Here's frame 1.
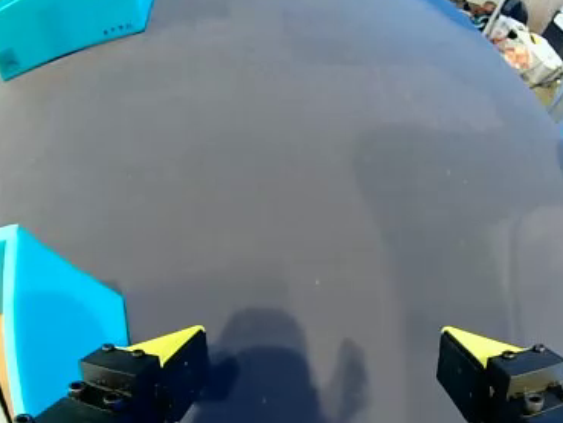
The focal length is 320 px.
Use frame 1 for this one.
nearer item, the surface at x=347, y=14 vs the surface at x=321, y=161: The surface at x=321, y=161.
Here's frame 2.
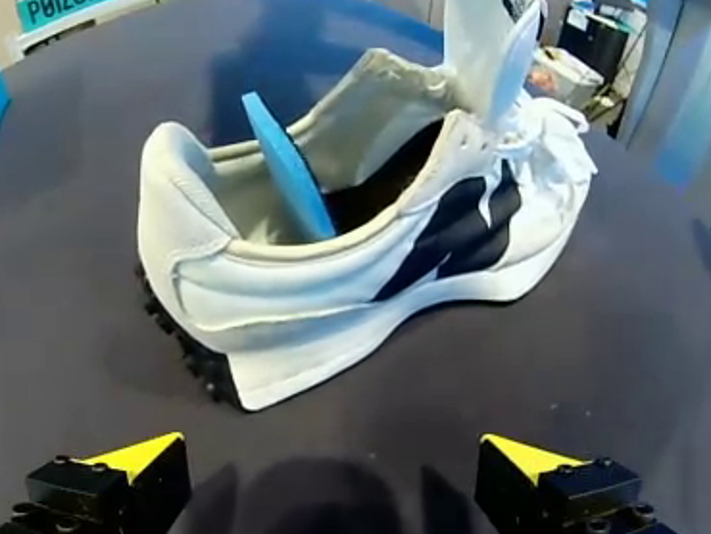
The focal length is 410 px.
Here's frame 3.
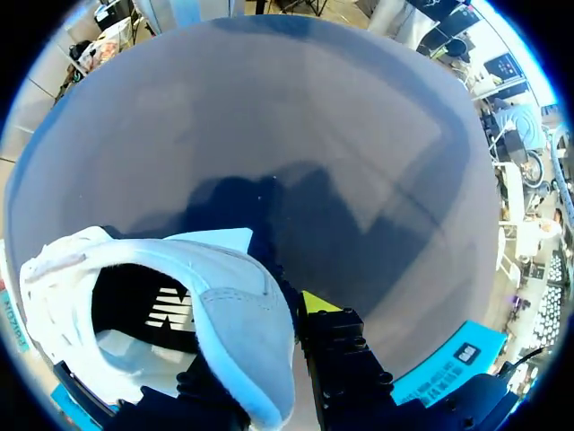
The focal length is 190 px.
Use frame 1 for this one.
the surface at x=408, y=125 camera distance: 35.2 cm.
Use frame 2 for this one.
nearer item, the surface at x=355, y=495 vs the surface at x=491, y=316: The surface at x=355, y=495.
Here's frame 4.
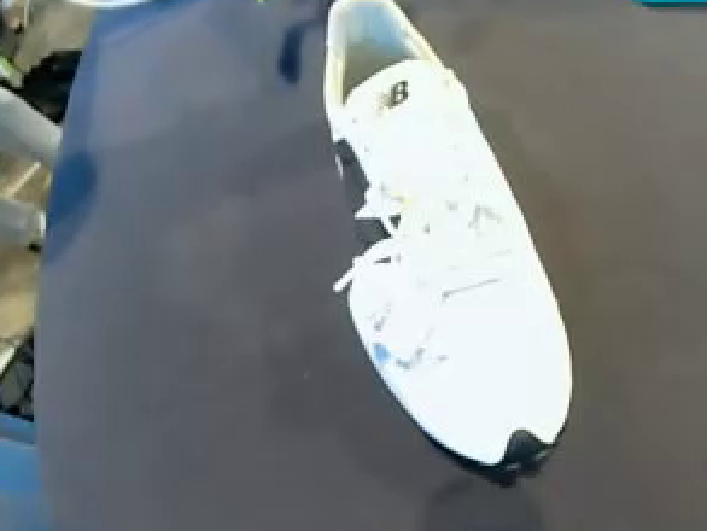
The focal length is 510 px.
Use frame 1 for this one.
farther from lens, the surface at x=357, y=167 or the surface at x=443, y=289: The surface at x=357, y=167.
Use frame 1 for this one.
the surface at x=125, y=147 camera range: 32.3 cm.
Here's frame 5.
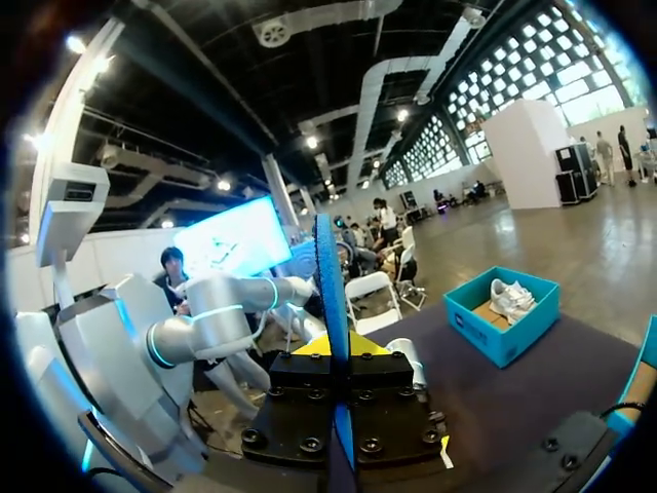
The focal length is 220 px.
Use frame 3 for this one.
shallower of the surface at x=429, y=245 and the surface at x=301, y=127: The surface at x=301, y=127.
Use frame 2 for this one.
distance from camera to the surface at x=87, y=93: 40.5 cm.
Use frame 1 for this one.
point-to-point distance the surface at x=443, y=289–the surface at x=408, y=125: 19.6 cm.
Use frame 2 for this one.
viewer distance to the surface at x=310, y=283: 13.9 cm.
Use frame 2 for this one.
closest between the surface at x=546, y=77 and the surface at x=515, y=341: The surface at x=515, y=341.
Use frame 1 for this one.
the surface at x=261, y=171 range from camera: 31.3 cm.
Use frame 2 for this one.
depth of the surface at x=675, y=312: 22.6 cm.
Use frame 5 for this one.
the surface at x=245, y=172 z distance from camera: 579.7 cm.
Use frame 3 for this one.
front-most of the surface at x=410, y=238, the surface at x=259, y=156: The surface at x=259, y=156.
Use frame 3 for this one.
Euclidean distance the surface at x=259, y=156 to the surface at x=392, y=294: 21.3 cm.
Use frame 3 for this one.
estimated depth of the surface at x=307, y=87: 16.9 cm.
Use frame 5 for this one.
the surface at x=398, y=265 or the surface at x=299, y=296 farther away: The surface at x=398, y=265.
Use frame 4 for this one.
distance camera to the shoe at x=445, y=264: 24.0 cm.
